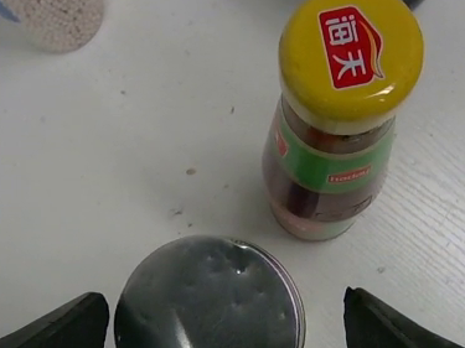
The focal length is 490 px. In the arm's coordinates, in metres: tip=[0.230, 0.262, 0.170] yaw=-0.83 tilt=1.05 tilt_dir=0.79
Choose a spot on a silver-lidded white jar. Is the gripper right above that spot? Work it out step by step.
Silver-lidded white jar: at (210, 328)
Going straight down, the gripper lands at: (224, 300)
Gap right in the image ~ -0.002 m
Gap up in the image ~ -0.008 m
Image right, in the arm's axes = (cos(yaw), sin(yaw)) = (cos(-0.83), sin(-0.83)) = (0.675, -0.738)
Image up, in the arm's axes = (-sin(yaw), cos(yaw)) = (0.738, 0.675)
Move = gap right * image right + gap up * image up = -0.002 * (0.675, -0.738) + (-0.008) * (0.738, 0.675) = (-0.007, -0.004) m
New position = tip + move = (0.230, 0.262) + (-0.007, -0.004) = (0.223, 0.258) m
Length of the move = sqrt((-0.007)**2 + (-0.004)**2) = 0.008 m
Lined up (within 0.02 m)? 0.008 < 0.02, so yes
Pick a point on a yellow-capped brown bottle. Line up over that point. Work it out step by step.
Yellow-capped brown bottle: at (349, 110)
Going straight down, the gripper lands at: (224, 300)
Gap right in the image ~ 0.034 m
Gap up in the image ~ 0.039 m
Image right, in the arm's axes = (cos(yaw), sin(yaw)) = (cos(-0.83), sin(-0.83)) = (0.675, -0.738)
Image up, in the arm's axes = (-sin(yaw), cos(yaw)) = (0.738, 0.675)
Move = gap right * image right + gap up * image up = 0.034 * (0.675, -0.738) + 0.039 * (0.738, 0.675) = (0.052, 0.001) m
New position = tip + move = (0.230, 0.262) + (0.052, 0.001) = (0.282, 0.263) m
Length of the move = sqrt(0.052**2 + 0.001**2) = 0.052 m
Lined up before the move (within 0.02 m)? 0.052 >= 0.02, so no
